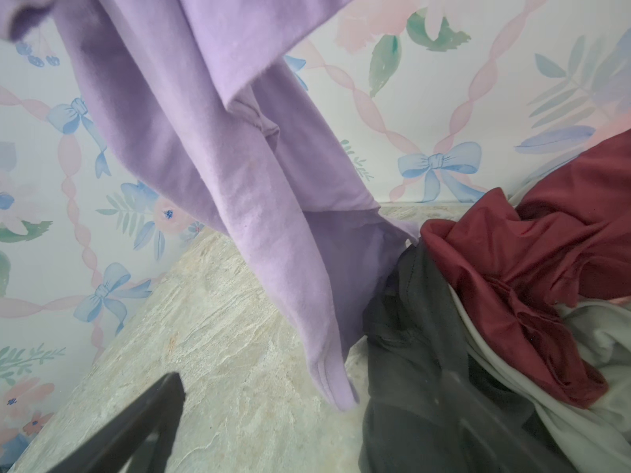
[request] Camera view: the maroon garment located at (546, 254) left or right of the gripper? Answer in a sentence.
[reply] Compared with the jaws, the maroon garment located at (546, 254) is off to the right.
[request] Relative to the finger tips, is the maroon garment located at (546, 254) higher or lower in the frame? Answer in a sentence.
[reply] In the frame, the maroon garment located at (546, 254) appears higher than the finger tips.
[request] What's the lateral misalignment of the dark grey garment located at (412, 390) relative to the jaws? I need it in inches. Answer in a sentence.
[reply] Taken left-right from the claw, the dark grey garment located at (412, 390) is located 4.0 in to the right.
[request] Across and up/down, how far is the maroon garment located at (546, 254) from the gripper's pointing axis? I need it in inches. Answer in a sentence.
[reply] To center the maroon garment located at (546, 254) on the tool axis, the gripper moves 7.9 in to the right and 1.0 in down.
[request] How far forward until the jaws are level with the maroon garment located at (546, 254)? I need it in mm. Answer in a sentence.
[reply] To be level with the maroon garment located at (546, 254), the gripper must still advance 130 mm.
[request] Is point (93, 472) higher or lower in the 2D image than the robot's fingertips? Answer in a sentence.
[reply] Point (93, 472) is lower in the 2D image.
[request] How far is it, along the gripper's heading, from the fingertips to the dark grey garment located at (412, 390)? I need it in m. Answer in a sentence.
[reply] Along the gripper's pointing direction, the dark grey garment located at (412, 390) lies ahead of the fingertips by 0.107 m.
